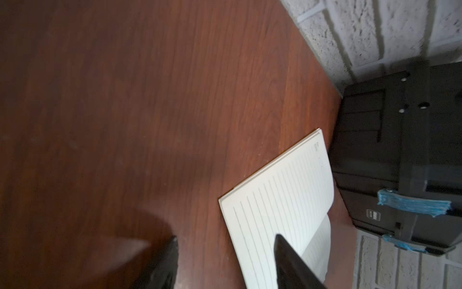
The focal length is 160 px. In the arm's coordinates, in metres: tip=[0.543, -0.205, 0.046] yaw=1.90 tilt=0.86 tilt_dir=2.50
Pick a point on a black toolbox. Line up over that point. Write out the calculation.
Black toolbox: pixel (400, 162)
Spot straight below the gripper: (201, 224)
Error right in the picture ≈ 0.248 m
Error up in the picture ≈ 0.030 m
Picture right, in the arm's axes = (cos(yaw), sin(yaw)) = (cos(1.90), sin(1.90)) = (-0.323, 0.946)
Picture up, in the arm's axes = (-sin(yaw), cos(yaw)) = (-0.946, -0.323)
Move = error right × picture right + error up × picture up = 0.248 × (-0.323, 0.946) + 0.030 × (-0.946, -0.323) = (-0.108, 0.225) m
Goal = tip + move = (0.543, -0.205) + (-0.108, 0.225) = (0.435, 0.020) m
Distance to move = √((-0.108)² + 0.225²) = 0.250 m
Lined up before the move (within 0.02 m)? 0.250 ≥ 0.02, so no
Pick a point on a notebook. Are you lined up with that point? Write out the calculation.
Notebook: pixel (282, 200)
Spot straight below the gripper: (201, 224)
Error right in the picture ≈ 0.103 m
Error up in the picture ≈ -0.006 m, ignoring height (the point only appears above the landing spot because of the viewpoint)
Picture right, in the arm's axes = (cos(yaw), sin(yaw)) = (cos(1.90), sin(1.90)) = (-0.323, 0.946)
Picture up, in the arm's axes = (-sin(yaw), cos(yaw)) = (-0.946, -0.323)
Move = error right × picture right + error up × picture up = 0.103 × (-0.323, 0.946) + (-0.006) × (-0.946, -0.323) = (-0.028, 0.099) m
Goal = tip + move = (0.543, -0.205) + (-0.028, 0.099) = (0.515, -0.106) m
Distance to move = √((-0.028)² + 0.099²) = 0.103 m
Lined up (within 0.02 m)? 0.103 ≥ 0.02, so no
